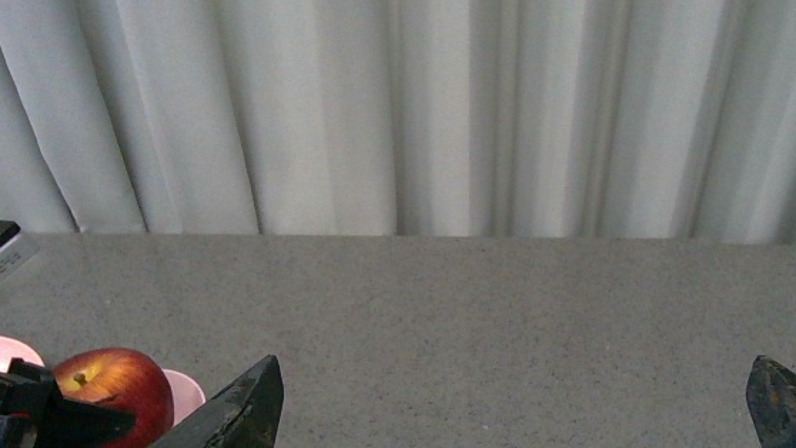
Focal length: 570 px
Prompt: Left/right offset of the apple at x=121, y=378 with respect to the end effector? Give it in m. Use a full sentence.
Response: The off-center distance of the apple at x=121, y=378 from the gripper centerline is 0.218 meters to the left.

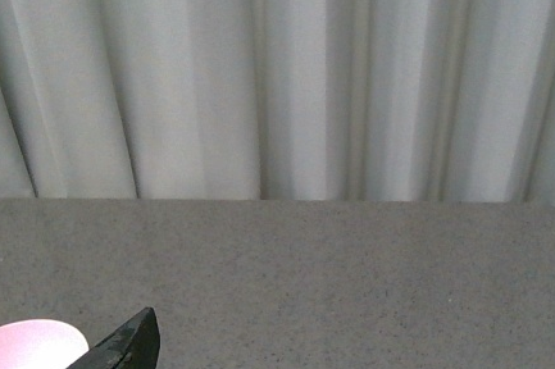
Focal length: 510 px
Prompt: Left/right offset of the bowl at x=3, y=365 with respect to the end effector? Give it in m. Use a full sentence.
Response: The off-center distance of the bowl at x=3, y=365 from the gripper centerline is 0.275 meters to the left.

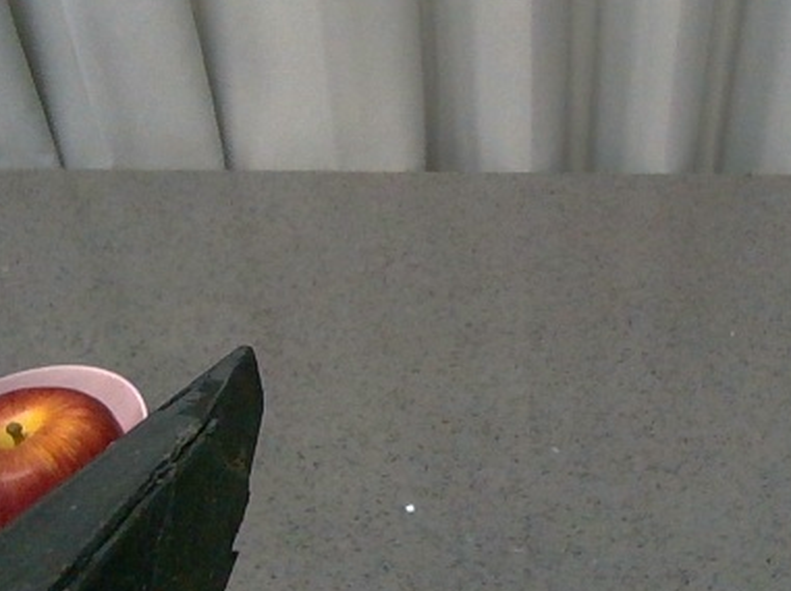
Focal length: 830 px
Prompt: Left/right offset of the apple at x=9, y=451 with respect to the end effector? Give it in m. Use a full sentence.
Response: The off-center distance of the apple at x=9, y=451 from the gripper centerline is 0.221 meters to the left.

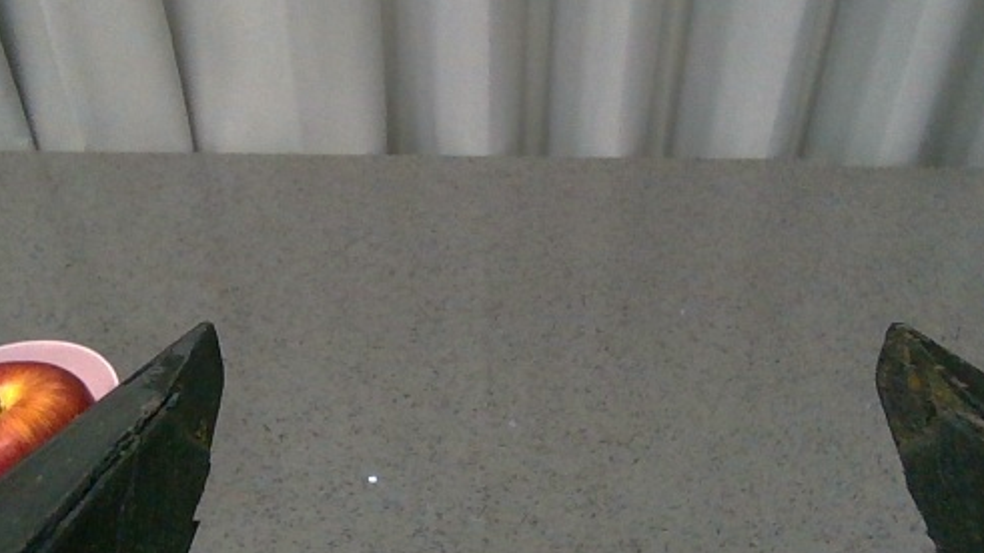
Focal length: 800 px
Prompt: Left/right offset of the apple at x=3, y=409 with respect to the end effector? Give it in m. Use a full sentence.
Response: The off-center distance of the apple at x=3, y=409 from the gripper centerline is 0.216 meters to the left.

